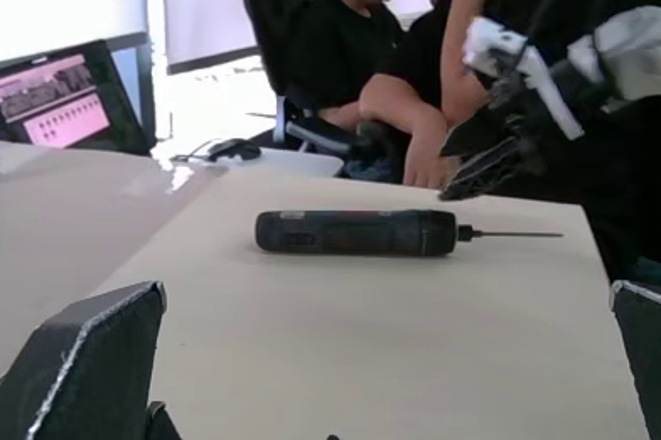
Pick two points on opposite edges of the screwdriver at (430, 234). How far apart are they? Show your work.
Real span ~ 28.9 cm
Edge pixels: (257, 234), (562, 234)
Apparent span = 562 - 257 = 305 px
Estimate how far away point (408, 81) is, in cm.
112.9
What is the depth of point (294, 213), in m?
0.581
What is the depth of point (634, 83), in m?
0.467
